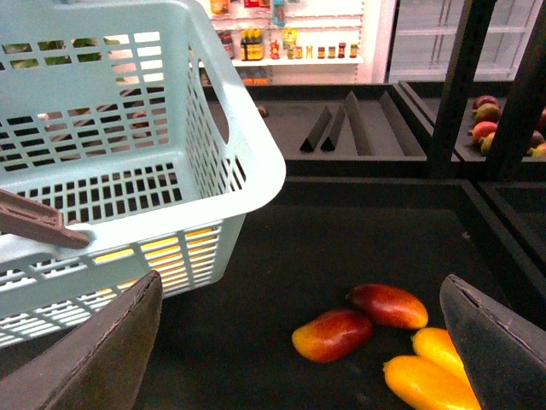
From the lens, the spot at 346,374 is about 18.9in away.
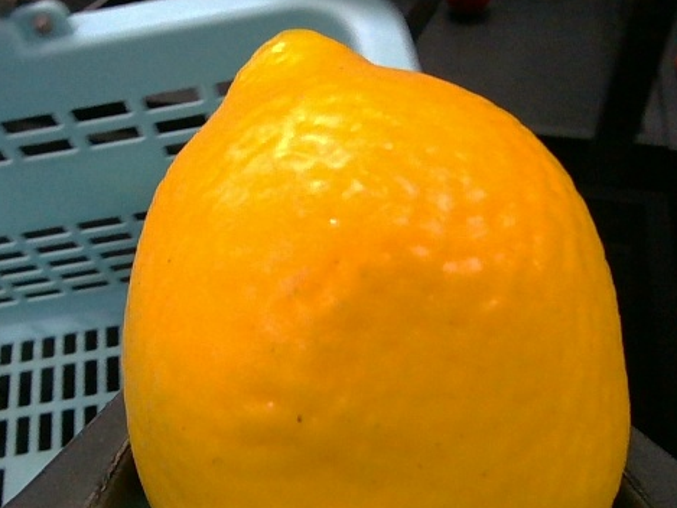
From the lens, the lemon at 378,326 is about 2.3in away.
